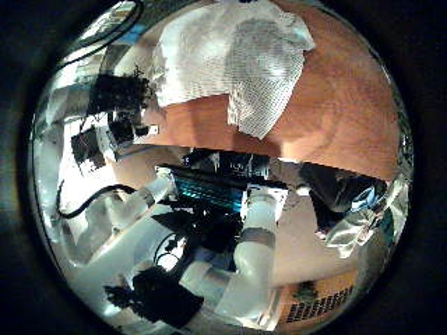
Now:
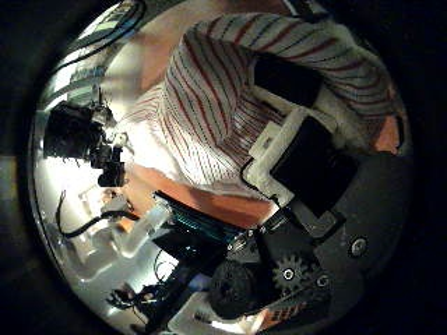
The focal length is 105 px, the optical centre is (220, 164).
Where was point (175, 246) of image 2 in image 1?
[176, 222]
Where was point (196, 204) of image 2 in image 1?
[199, 140]
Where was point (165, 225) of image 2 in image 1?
[167, 201]
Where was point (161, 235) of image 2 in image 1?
[162, 212]
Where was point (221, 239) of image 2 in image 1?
[228, 204]
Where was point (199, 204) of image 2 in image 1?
[201, 138]
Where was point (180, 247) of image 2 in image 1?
[183, 224]
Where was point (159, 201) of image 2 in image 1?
[162, 172]
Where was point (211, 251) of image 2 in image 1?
[218, 227]
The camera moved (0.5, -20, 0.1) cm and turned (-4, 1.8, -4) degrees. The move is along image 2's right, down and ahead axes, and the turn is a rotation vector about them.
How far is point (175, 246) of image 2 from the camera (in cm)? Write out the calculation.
Match in image 1: (176, 222)
Lens distortion: too large to triangulate
Depth by eye: about 43.0 cm
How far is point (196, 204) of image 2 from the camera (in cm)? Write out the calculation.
Match in image 1: (199, 140)
Lens distortion: small
With the camera's turn undone = (199, 140) rotated by (4, -1.8, 4) degrees = (197, 130)
Parallax in y = 130 - 204 = -74 px
Pixels from centre = 130 - 164 = -34 px
Depth = (focal length * move down - pixels from centre * move ahead) / parallax = (105 * (-20) - (-34) * 0.1) / (-74) = (-2100 - (-3.4)) / (-74) = -2096.6 / (-74) = 28.3 cm
